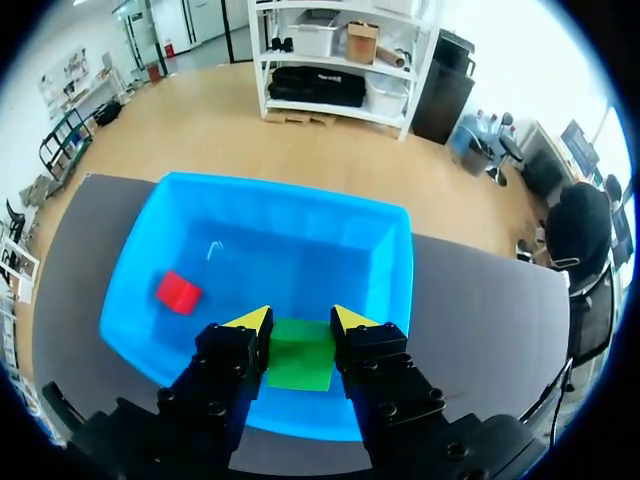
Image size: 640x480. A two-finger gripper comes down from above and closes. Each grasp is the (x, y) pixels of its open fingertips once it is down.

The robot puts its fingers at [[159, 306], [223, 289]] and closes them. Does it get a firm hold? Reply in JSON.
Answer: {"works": false, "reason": "blocked"}

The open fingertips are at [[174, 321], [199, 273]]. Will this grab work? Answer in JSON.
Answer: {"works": true}

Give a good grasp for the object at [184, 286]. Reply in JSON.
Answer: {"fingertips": [[170, 317], [197, 272]]}

